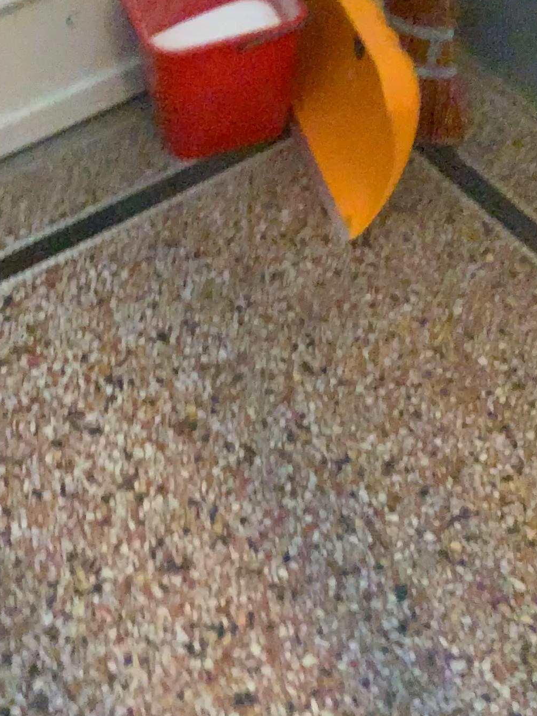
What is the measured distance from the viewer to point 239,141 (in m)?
1.65

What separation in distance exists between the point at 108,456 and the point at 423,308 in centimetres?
60

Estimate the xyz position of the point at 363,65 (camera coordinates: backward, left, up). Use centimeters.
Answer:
(-155, -17, 53)

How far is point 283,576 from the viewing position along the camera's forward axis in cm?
120

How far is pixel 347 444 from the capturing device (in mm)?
1325

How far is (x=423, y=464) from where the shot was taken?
1307 mm

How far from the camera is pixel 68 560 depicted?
1.22m

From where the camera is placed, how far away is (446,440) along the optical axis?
52.4 inches

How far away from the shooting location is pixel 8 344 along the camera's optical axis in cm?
143

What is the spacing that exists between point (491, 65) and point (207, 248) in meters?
0.72

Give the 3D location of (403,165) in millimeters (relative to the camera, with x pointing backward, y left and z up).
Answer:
(-1670, -262, 375)

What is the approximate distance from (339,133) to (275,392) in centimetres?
54

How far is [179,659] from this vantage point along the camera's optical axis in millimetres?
1136

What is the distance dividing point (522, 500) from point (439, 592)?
0.20 meters

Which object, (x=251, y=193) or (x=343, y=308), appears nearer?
(x=343, y=308)

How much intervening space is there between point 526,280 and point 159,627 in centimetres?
87

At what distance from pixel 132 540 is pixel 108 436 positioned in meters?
0.18

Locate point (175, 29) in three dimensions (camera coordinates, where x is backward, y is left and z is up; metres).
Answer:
(-1.65, 0.18, 0.63)

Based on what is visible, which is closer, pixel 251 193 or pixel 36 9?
pixel 36 9

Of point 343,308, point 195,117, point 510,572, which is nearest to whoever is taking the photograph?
point 510,572

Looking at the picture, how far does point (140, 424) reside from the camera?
1.35 meters

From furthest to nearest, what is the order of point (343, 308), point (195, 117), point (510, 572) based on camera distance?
point (195, 117), point (343, 308), point (510, 572)
